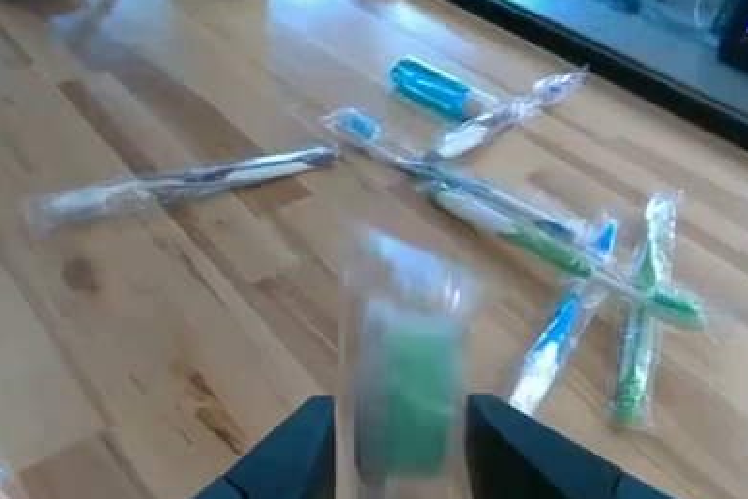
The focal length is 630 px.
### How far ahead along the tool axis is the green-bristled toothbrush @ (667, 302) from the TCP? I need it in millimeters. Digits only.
210

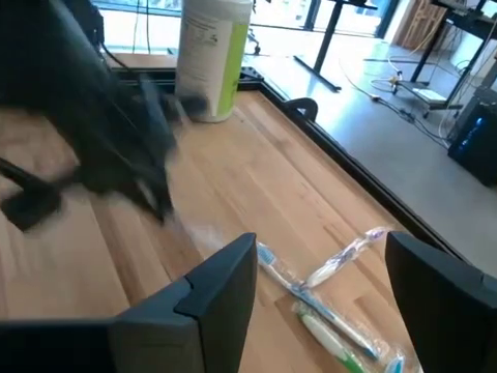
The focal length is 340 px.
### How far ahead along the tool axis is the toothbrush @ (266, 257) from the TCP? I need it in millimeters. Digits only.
255

